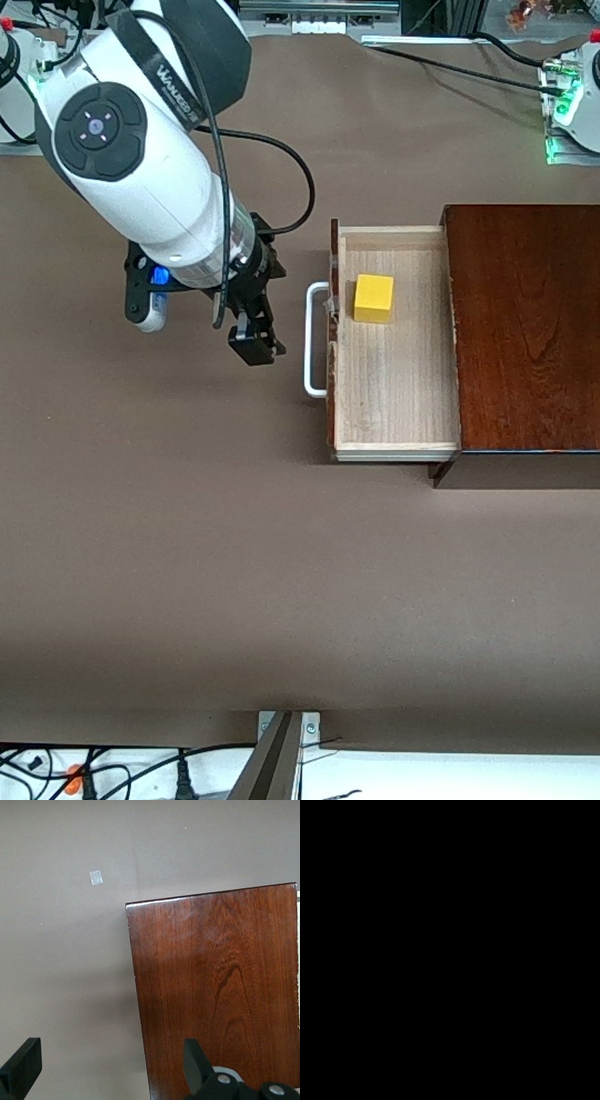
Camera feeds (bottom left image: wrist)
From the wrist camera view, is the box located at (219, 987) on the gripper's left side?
no

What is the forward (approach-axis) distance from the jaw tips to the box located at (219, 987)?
214 millimetres

